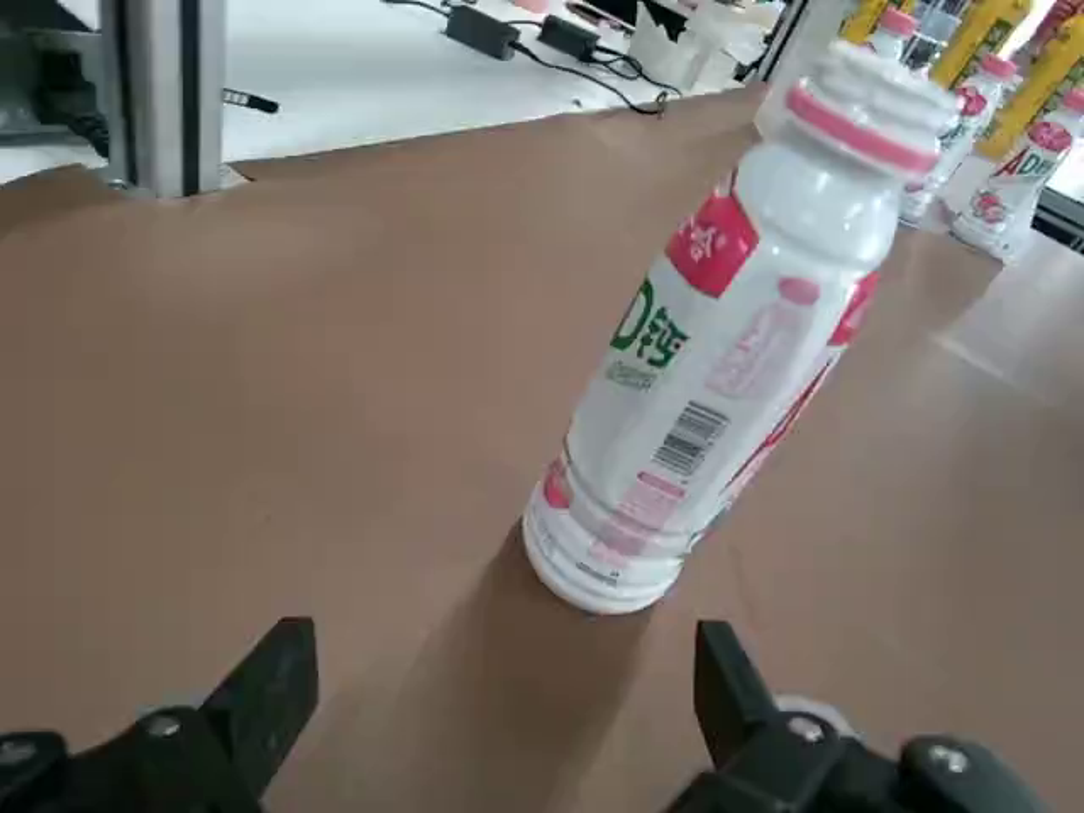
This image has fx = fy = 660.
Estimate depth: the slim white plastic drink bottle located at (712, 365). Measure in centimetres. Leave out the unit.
18.2
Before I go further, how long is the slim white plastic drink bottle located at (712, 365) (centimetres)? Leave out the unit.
19.3
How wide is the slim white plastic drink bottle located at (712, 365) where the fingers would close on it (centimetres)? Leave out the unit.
6.0
